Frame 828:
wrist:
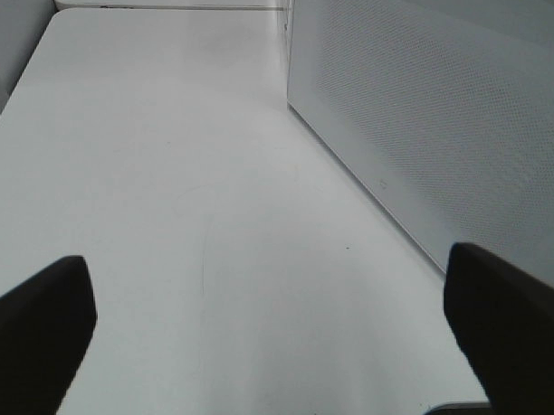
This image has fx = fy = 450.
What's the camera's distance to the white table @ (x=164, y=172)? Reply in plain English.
The range from the camera to the white table @ (x=164, y=172) is 466 millimetres.
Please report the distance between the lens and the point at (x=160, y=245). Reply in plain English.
From the look of it, the point at (x=160, y=245) is 405 millimetres from the camera.
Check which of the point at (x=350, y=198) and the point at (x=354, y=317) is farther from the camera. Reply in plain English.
Of the point at (x=350, y=198) and the point at (x=354, y=317), the more remote from the camera is the point at (x=350, y=198).
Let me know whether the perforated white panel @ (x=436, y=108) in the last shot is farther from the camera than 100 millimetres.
Yes.
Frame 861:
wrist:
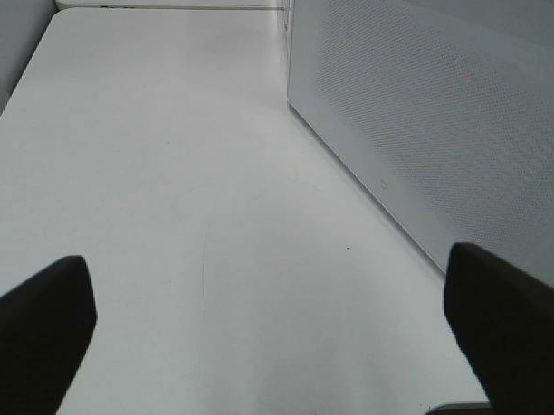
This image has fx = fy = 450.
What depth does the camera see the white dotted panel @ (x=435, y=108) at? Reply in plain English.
The distance between the lens and the white dotted panel @ (x=435, y=108) is 329 millimetres.
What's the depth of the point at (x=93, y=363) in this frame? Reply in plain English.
In camera coordinates, the point at (x=93, y=363) has a depth of 335 millimetres.
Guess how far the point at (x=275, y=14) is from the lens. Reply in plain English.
The range from the camera to the point at (x=275, y=14) is 694 millimetres.
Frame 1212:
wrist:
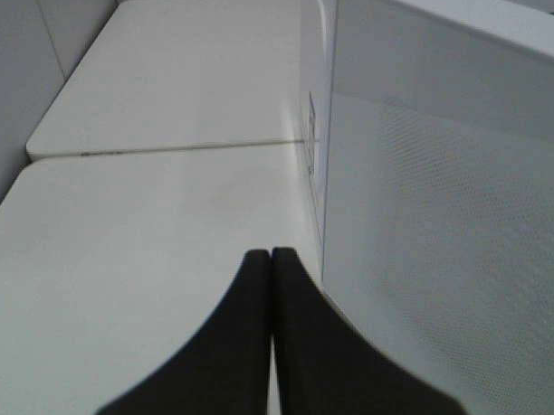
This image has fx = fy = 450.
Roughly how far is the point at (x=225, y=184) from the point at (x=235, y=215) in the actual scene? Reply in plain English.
A string stretched from the point at (x=225, y=184) to the point at (x=235, y=215) would measure 57 millimetres.
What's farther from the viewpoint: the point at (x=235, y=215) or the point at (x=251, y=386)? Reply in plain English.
In this photo, of the point at (x=235, y=215) and the point at (x=251, y=386), the more distant one is the point at (x=235, y=215).
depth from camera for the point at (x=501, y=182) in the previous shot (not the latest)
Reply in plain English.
The depth at the point at (x=501, y=182) in the previous shot (not the latest) is 300 millimetres.
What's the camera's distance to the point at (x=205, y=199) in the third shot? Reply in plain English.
The camera's distance to the point at (x=205, y=199) in the third shot comes out to 491 millimetres.
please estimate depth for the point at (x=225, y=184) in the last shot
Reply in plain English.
Along the camera's viewing axis, the point at (x=225, y=184) in the last shot is 509 millimetres out.
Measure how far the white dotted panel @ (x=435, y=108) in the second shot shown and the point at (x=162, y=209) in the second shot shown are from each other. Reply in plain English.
The Euclidean distance from the white dotted panel @ (x=435, y=108) in the second shot shown to the point at (x=162, y=209) in the second shot shown measures 261 millimetres.
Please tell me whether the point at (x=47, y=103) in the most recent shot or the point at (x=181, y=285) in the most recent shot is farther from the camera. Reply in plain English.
Looking at the point at (x=47, y=103) in the most recent shot and the point at (x=181, y=285) in the most recent shot, the one further back is the point at (x=47, y=103) in the most recent shot.
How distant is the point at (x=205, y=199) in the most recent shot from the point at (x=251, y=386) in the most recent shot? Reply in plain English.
The estimated distance from the point at (x=205, y=199) in the most recent shot to the point at (x=251, y=386) in the most recent shot is 435 millimetres.
